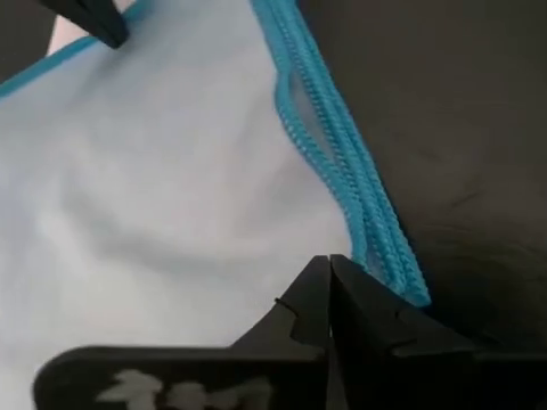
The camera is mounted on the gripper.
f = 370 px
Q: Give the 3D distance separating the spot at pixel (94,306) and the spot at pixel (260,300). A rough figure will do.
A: A string stretched from the spot at pixel (94,306) to the spot at pixel (260,300) would measure 0.08 m.
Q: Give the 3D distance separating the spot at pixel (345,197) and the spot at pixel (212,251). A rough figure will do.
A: A string stretched from the spot at pixel (345,197) to the spot at pixel (212,251) would measure 0.06 m.
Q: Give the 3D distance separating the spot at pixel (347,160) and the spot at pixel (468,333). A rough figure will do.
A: A string stretched from the spot at pixel (347,160) to the spot at pixel (468,333) would measure 0.07 m.
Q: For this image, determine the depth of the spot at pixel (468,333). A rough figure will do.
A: The range from the camera to the spot at pixel (468,333) is 0.11 m.
